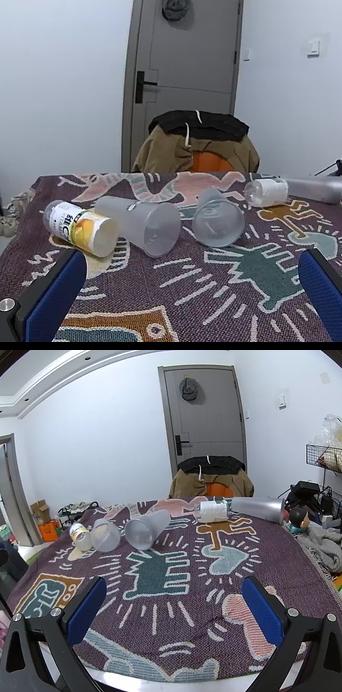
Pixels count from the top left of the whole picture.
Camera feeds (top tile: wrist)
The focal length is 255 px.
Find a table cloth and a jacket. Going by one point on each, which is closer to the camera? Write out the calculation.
Table cloth: at (147, 302), depth ≈ 28.5 cm
Jacket: at (197, 147), depth ≈ 126.0 cm
Compare the depths: 28.5 < 126.0
Closer: table cloth
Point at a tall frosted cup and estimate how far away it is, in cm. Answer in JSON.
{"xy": [316, 188], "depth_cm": 64.2}
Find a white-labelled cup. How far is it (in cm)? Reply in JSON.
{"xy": [267, 192], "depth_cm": 56.9}
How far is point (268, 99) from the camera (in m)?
1.576
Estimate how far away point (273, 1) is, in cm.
137.2
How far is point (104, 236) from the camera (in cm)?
35.4
